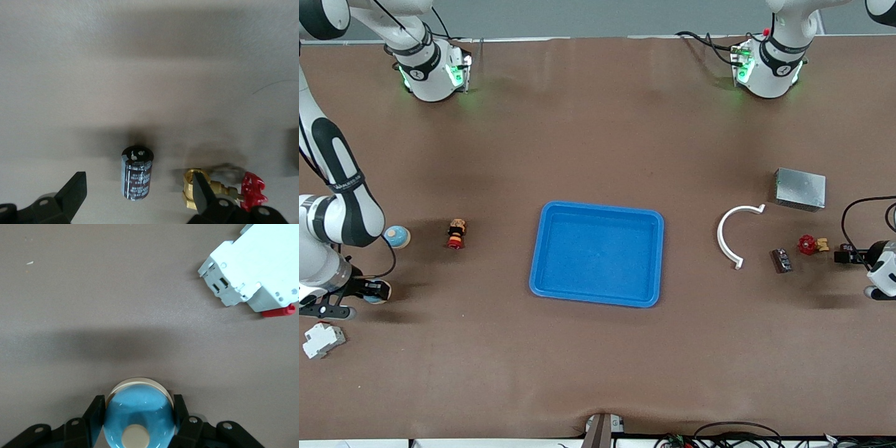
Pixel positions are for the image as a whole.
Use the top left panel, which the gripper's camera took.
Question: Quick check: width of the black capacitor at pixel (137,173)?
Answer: 28 mm.

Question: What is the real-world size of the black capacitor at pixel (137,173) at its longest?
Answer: 53 mm.

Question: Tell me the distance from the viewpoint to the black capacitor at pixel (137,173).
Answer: 163 mm.

